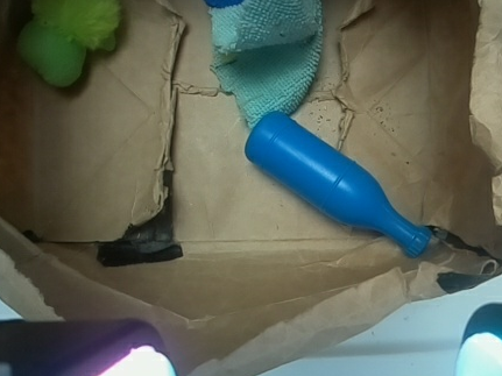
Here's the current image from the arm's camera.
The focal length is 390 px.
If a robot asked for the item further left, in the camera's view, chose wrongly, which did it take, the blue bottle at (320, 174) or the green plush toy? the blue bottle
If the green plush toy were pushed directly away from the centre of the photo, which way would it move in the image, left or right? left
